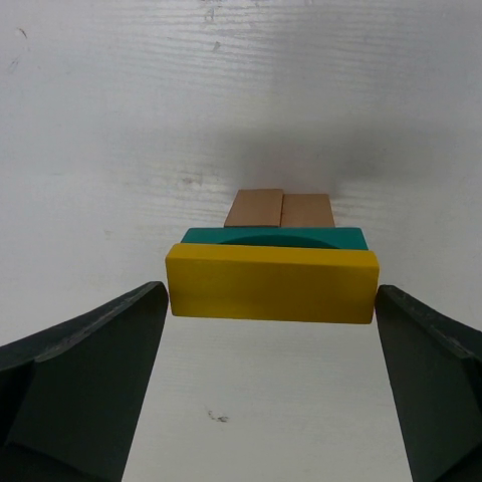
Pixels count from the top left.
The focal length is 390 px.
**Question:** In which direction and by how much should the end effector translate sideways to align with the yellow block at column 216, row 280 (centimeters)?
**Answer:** Left by 1.9 cm

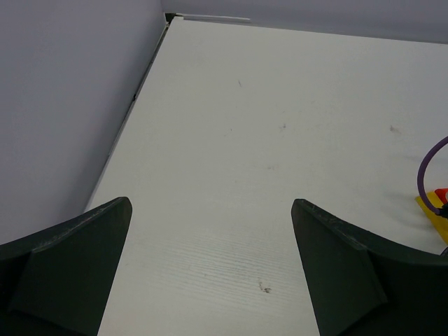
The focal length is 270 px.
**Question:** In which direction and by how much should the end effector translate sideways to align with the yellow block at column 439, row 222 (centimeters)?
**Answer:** Right by 31.6 cm

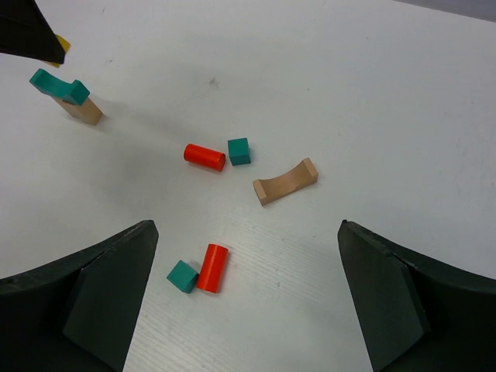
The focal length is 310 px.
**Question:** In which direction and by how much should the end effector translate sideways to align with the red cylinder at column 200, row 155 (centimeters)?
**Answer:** Left by 5.8 cm

